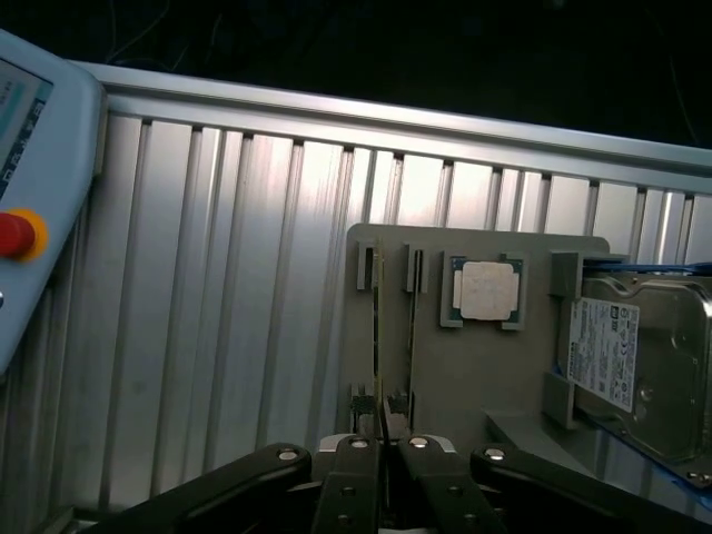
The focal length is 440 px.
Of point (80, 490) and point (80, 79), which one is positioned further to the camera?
point (80, 490)

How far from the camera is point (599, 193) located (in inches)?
13.85

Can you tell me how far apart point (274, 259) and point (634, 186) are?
29.7 cm

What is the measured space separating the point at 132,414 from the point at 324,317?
171mm

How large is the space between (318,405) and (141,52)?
120.4cm

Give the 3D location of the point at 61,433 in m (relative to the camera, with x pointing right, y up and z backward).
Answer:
(-0.234, -0.128, -0.345)

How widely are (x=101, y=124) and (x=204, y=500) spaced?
1.047 feet

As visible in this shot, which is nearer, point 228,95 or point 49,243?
point 49,243

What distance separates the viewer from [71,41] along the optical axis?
116.8cm

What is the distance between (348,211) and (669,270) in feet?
0.70

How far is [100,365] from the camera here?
344 mm

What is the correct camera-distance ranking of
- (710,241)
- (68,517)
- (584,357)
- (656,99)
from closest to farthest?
(584,357)
(68,517)
(710,241)
(656,99)

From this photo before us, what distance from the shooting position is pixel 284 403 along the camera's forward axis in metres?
0.35

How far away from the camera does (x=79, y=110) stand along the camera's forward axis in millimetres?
303

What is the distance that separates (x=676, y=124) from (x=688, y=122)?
0.105ft

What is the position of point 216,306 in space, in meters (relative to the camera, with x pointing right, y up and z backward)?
(-0.109, -0.027, -0.346)

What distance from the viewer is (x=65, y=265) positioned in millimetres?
341

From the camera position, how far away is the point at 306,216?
34.6 cm

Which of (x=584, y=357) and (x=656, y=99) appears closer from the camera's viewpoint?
(x=584, y=357)

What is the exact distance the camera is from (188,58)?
3.789ft

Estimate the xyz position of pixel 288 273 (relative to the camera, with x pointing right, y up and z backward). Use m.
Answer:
(-0.052, -0.001, -0.346)

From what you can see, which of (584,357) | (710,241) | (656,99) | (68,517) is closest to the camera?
(584,357)

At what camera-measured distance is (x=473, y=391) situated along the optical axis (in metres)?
0.34
